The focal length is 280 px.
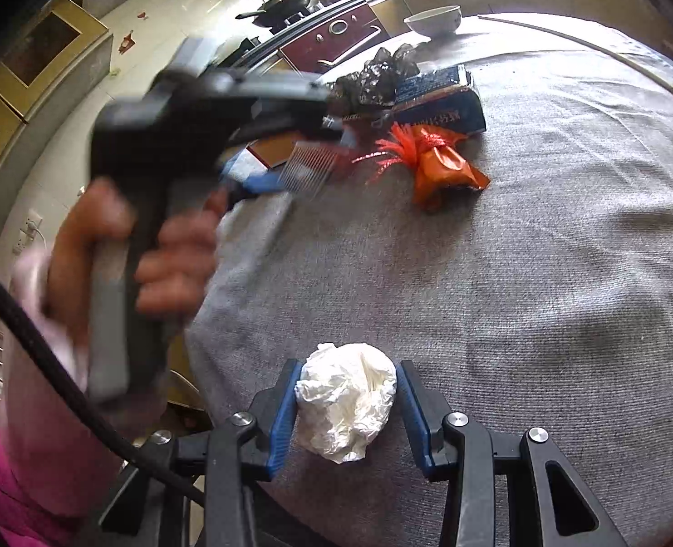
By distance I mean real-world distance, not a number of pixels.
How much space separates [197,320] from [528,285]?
0.943 ft

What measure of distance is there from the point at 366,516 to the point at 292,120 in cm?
20.8

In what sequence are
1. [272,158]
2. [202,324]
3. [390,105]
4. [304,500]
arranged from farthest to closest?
[272,158] → [202,324] → [390,105] → [304,500]

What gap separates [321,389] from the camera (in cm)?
9.7

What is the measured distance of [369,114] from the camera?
227 mm

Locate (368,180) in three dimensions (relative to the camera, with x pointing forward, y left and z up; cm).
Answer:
(21.8, -2.5, 7.6)

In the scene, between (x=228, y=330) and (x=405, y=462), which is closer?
(x=405, y=462)

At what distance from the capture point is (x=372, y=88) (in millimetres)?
212

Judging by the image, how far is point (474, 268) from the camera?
0.423 feet

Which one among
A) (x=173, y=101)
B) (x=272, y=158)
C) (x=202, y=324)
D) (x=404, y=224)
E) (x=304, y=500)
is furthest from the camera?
(x=272, y=158)

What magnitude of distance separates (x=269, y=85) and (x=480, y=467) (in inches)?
6.74

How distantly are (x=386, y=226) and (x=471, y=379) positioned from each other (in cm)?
11.0

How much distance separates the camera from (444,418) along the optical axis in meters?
0.073

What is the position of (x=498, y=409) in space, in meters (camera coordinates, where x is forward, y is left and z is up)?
(0.090, -0.066, -0.055)

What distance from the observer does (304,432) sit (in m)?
0.099

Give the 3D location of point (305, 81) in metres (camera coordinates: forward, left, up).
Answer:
(0.128, 0.018, 0.107)

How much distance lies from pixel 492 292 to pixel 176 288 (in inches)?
5.69

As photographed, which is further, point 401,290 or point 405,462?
point 401,290

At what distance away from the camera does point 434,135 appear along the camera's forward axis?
16.4 cm

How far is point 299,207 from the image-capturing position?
25.6 centimetres

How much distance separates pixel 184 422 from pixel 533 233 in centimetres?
83.2

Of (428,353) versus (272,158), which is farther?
(272,158)

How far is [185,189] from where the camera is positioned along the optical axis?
0.121m
